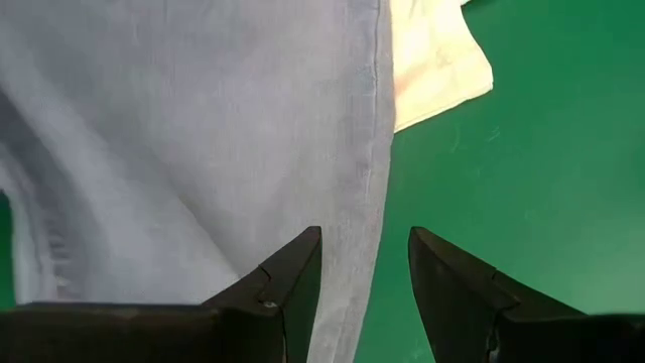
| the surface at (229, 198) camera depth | 23.0 cm. |
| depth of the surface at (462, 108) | 24.1 cm. |
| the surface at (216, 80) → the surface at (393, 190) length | 15.2 cm. |
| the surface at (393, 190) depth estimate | 23.4 cm. |
